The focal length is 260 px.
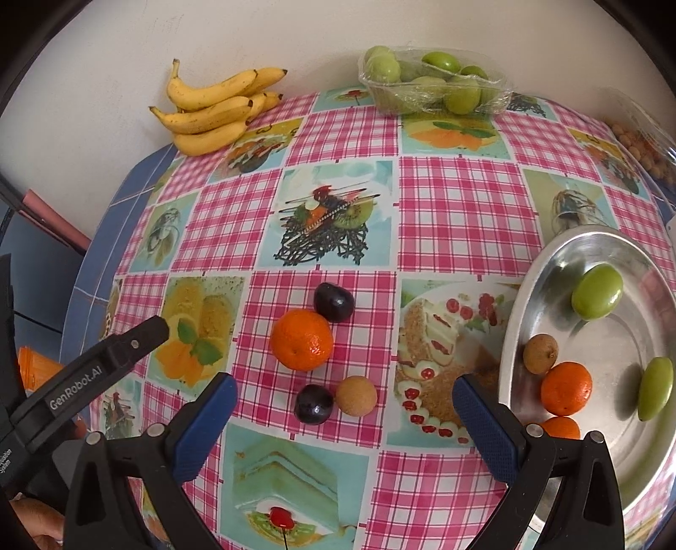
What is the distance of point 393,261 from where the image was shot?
0.622 feet

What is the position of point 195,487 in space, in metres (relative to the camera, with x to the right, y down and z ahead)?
(-0.133, 0.171, 0.159)

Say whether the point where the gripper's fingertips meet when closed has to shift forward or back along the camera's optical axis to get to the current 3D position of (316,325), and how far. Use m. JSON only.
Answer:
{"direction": "forward", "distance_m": 0.026}

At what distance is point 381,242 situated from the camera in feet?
0.65

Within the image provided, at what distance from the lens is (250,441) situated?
0.549 ft

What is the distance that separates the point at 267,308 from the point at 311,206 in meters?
0.10

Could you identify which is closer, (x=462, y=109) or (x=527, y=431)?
(x=527, y=431)

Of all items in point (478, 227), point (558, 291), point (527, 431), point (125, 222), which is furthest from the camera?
point (125, 222)

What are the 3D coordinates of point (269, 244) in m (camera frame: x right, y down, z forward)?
(-0.066, -0.048, 0.225)

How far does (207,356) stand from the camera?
0.664 ft

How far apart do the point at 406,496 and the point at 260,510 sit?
11.1 cm

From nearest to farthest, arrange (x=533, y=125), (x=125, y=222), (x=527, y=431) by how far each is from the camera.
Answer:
(x=527, y=431)
(x=533, y=125)
(x=125, y=222)

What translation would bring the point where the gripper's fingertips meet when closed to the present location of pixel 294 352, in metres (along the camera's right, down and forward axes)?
(-0.030, -0.004, 0.022)

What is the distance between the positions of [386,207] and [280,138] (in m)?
0.19

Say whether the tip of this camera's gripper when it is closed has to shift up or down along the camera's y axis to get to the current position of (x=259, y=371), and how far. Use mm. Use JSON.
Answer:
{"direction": "down", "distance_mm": 19}

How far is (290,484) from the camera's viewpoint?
0.15m

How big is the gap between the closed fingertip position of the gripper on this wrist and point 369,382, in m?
0.03

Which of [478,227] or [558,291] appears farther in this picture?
[478,227]

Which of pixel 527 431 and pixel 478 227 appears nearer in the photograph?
pixel 527 431

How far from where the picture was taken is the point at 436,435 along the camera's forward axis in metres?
0.14

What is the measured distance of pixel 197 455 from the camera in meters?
0.07

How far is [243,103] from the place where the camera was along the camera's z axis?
26.0 cm

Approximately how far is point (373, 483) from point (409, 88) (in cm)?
35.2

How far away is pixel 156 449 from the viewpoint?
2.10 inches

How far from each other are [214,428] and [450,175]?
24.9cm

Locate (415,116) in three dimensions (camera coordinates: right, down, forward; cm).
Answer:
(8.7, -21.8, 24.7)

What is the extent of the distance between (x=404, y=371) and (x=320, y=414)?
2.39 inches
